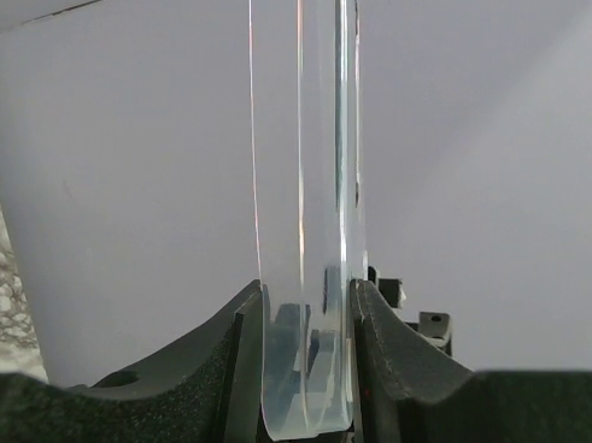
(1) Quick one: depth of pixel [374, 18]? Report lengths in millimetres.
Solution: The depth is 642 millimetres.
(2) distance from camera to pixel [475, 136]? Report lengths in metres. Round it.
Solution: It's 0.62 metres away.
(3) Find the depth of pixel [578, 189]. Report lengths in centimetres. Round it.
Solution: Depth: 61 centimetres.
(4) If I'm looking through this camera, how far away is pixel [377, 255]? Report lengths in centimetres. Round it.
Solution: The depth is 64 centimetres.
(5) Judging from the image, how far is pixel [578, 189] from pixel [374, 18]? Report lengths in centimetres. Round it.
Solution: It comes to 36 centimetres.
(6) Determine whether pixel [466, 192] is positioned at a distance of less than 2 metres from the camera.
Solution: Yes
